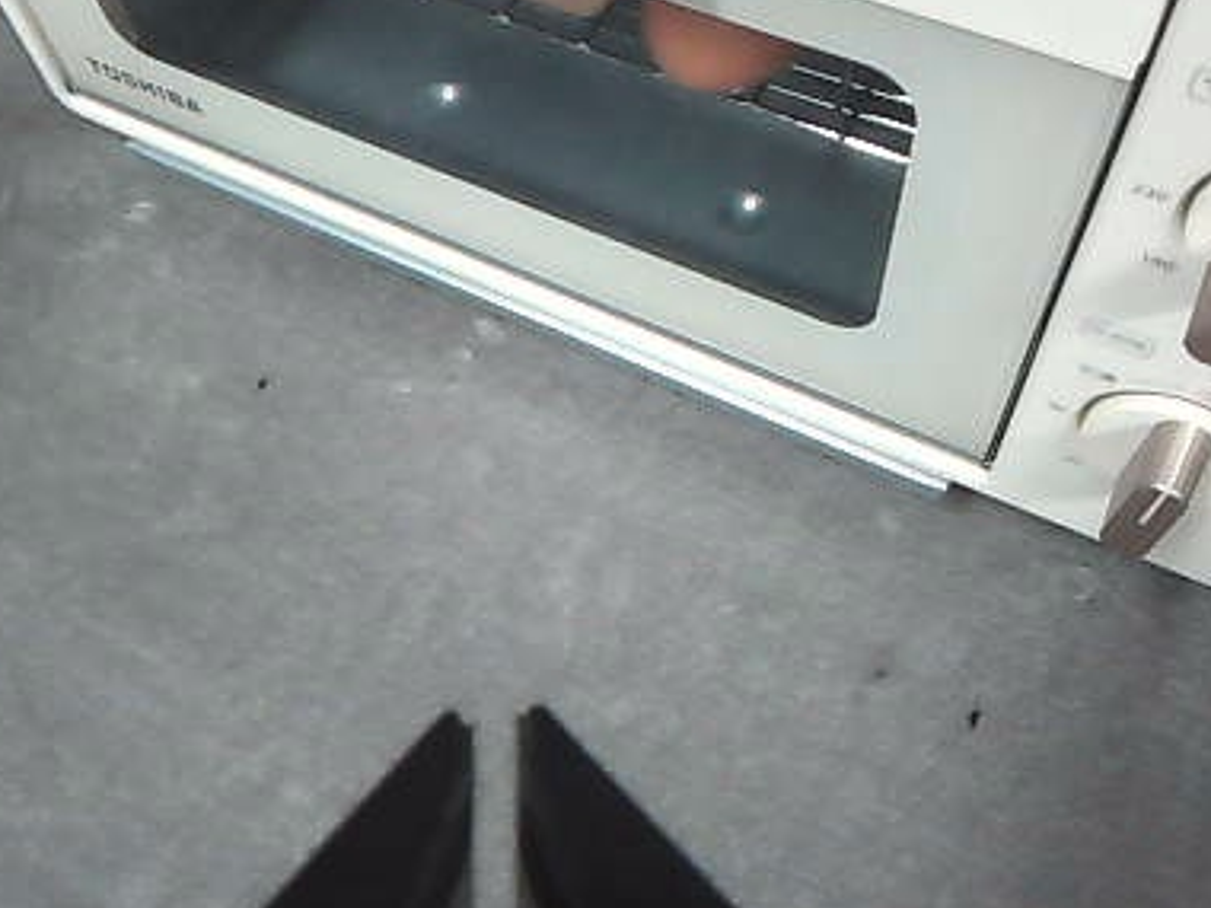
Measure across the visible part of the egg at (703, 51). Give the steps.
Real size ~ 2.7 cm
Edge pixels: (645, 32), (769, 73)
Size in pixels = sqrt((769 - 645)**2 + (73 - 32)**2) = 131 px
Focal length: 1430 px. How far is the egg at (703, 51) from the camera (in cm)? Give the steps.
Distance = focal length * real size / size in pixels = 1430 * 2.7 / 131 = 29.5 cm
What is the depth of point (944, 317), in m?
0.304
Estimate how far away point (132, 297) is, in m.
0.439
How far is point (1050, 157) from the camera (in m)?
0.249
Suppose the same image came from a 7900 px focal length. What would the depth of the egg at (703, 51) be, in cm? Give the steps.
Distance = focal length * real size / size in pixels = 7900 * 2.7 / 131 = 162.8 cm
